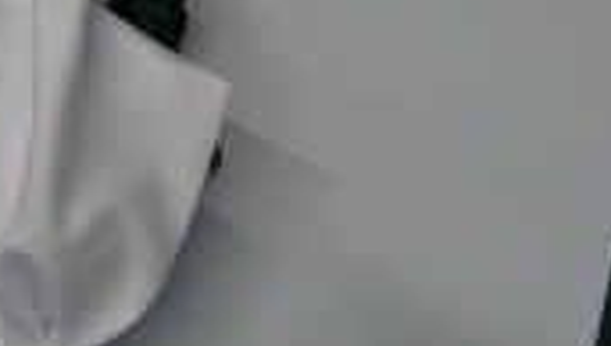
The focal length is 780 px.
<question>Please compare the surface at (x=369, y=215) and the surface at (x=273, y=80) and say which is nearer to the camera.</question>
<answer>the surface at (x=369, y=215)</answer>
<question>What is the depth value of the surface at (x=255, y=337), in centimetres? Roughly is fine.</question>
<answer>22 cm</answer>
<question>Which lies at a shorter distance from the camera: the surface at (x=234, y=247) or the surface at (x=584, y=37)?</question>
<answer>the surface at (x=234, y=247)</answer>
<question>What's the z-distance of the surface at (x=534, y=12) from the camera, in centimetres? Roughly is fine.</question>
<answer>32 cm</answer>
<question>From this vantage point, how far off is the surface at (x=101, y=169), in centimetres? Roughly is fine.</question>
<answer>20 cm</answer>
